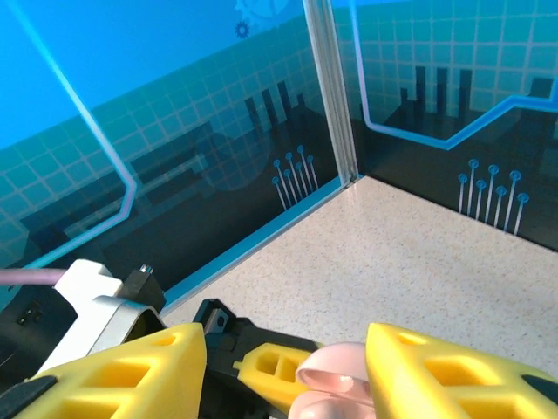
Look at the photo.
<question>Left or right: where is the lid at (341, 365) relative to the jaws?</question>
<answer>right</answer>
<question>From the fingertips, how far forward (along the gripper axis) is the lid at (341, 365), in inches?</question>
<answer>0.8</answer>
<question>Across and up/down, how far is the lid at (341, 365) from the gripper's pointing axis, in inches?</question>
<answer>right: 0.8, down: 1.4</answer>
